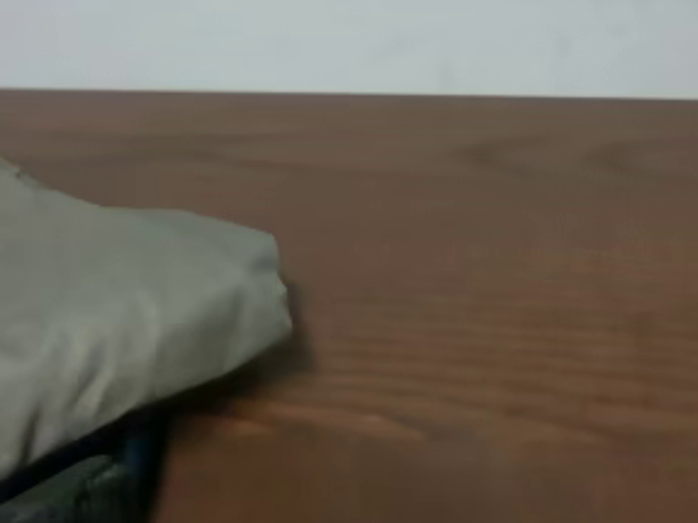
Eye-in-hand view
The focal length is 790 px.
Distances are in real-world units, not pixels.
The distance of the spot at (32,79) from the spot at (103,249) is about 16.2 inches.
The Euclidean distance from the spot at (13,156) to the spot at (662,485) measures 18.4 inches.
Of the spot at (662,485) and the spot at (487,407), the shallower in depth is the spot at (662,485).
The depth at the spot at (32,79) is 26.8 inches.
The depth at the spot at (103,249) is 12.8 inches.
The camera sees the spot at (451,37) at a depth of 23.1 inches.
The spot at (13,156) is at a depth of 22.5 inches.
